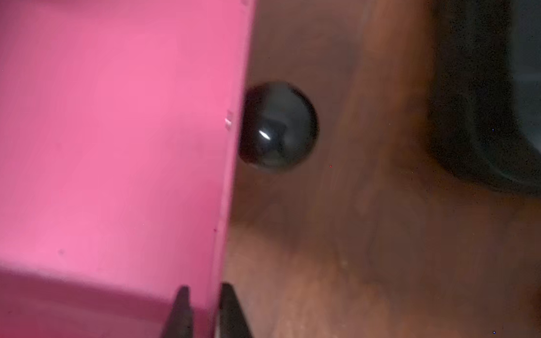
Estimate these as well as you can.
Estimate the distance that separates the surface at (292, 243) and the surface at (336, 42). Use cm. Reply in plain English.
Around 12.0cm.
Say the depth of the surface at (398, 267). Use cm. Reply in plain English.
Roughly 20.3cm from the viewpoint.
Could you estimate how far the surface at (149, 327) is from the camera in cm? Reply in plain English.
The camera is 12.2cm from the surface at (149, 327).
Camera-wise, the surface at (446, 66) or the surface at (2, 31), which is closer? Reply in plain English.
The surface at (2, 31), I think.
